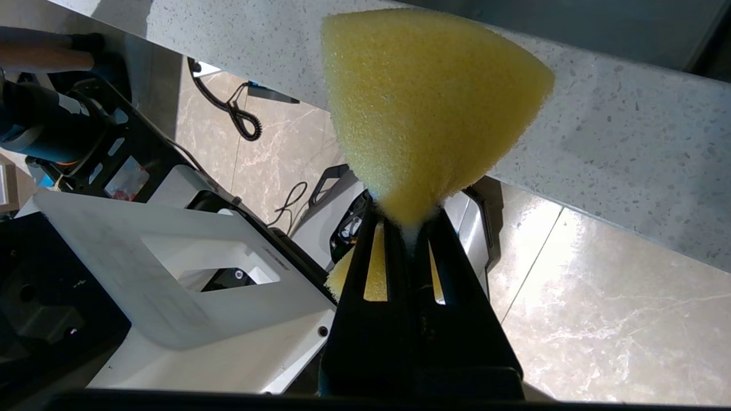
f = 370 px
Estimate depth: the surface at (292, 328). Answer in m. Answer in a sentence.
The camera sees the surface at (292, 328) at a depth of 0.33 meters.
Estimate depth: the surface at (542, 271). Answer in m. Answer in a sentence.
The camera sees the surface at (542, 271) at a depth of 1.11 meters.
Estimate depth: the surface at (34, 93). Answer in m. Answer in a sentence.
The camera sees the surface at (34, 93) at a depth of 0.42 meters.
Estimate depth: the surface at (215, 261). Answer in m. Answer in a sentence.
The camera sees the surface at (215, 261) at a depth of 0.37 meters.
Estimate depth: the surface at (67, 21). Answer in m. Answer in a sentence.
The camera sees the surface at (67, 21) at a depth of 1.79 meters.
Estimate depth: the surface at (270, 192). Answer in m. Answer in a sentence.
The camera sees the surface at (270, 192) at a depth of 1.50 meters.
